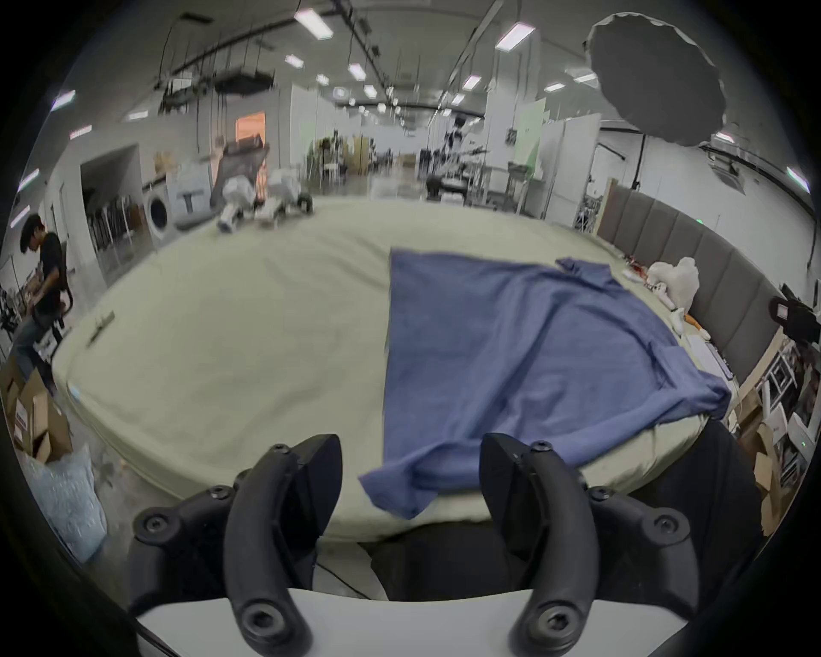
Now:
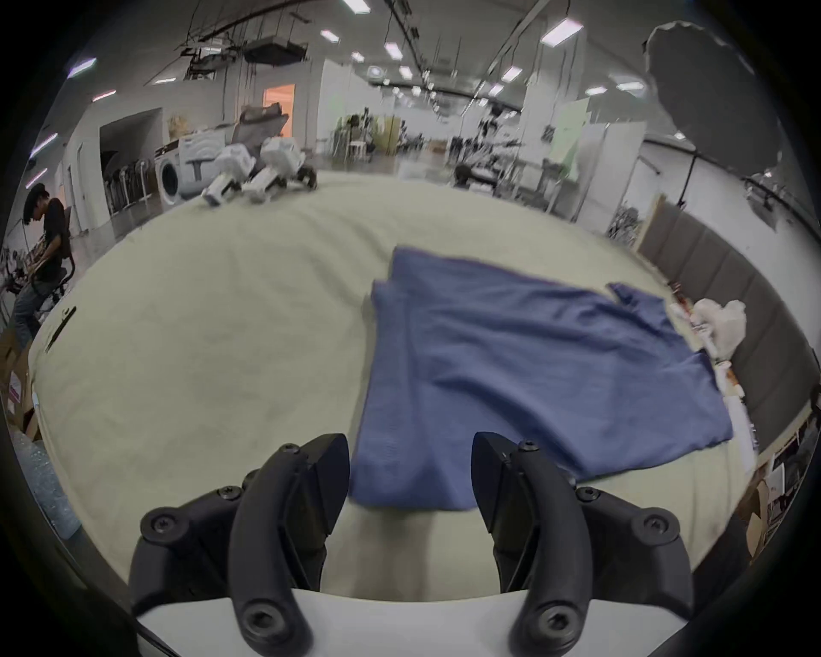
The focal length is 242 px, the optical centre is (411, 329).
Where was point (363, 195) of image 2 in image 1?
[356, 215]
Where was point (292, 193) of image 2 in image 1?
[293, 218]
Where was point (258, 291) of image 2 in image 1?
[306, 281]
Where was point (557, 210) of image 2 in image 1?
[526, 209]
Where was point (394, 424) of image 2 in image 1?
[413, 331]
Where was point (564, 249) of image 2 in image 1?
[521, 240]
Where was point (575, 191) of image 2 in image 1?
[541, 189]
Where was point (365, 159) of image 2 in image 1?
[339, 181]
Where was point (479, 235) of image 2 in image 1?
[450, 237]
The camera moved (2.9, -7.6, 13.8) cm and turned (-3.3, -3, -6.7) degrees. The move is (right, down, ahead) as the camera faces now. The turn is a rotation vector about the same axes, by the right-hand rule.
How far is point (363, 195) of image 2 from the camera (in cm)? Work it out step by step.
Same point in image 1: (356, 215)
Lens distortion: too large to triangulate
Depth ≈ 56.5 cm
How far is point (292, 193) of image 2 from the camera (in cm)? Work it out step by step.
Same point in image 1: (293, 218)
Lens distortion: too large to triangulate
Depth ≈ 54.6 cm
